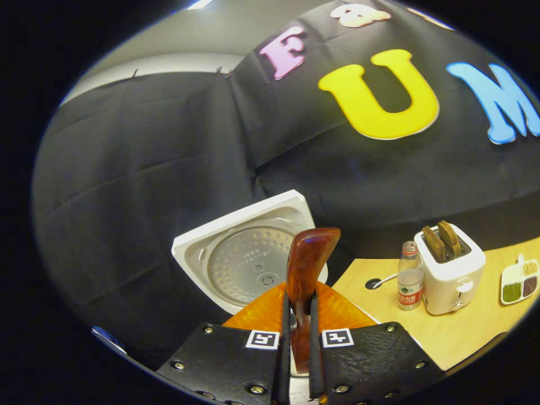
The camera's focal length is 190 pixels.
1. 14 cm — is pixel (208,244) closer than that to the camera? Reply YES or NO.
NO
